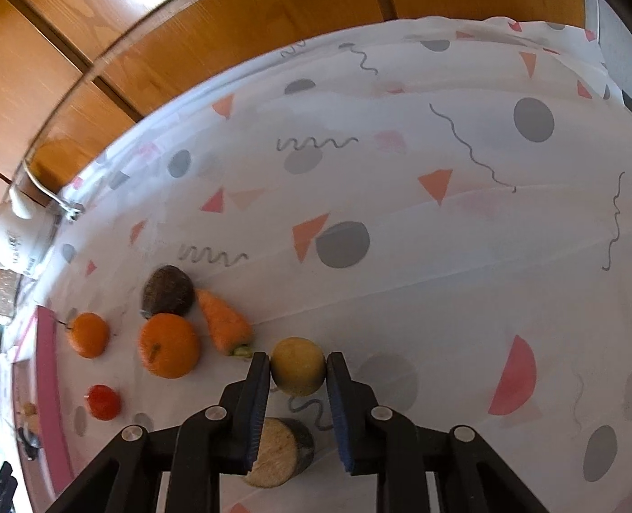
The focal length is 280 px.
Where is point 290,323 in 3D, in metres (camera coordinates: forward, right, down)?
(0.144, -0.013, 0.035)

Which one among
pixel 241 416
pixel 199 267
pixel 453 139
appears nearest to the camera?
pixel 241 416

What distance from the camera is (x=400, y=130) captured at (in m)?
0.180

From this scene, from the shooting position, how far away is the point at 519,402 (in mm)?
89

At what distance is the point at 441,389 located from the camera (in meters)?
0.106

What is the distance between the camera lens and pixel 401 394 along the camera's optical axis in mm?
111

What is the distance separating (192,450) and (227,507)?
0.321 ft

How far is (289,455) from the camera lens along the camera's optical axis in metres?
0.091

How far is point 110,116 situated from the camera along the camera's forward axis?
1.003ft

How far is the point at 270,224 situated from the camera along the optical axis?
0.181 m

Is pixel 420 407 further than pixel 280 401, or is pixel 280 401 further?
pixel 280 401

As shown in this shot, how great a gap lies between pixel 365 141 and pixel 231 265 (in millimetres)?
128

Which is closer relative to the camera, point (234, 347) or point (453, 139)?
point (234, 347)

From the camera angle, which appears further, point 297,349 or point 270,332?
point 270,332

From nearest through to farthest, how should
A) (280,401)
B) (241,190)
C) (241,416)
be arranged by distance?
(241,416) → (280,401) → (241,190)

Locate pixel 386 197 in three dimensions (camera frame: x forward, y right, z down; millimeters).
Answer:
(160, 42, -35)

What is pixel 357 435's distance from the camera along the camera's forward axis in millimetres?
67

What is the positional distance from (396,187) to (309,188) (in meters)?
0.058

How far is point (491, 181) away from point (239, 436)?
178mm

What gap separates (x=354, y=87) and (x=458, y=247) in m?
0.154

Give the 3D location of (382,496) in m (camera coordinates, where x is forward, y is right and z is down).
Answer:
(0.045, 0.017, 0.055)

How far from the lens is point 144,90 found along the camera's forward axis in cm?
29.1

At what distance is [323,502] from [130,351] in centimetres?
17.4
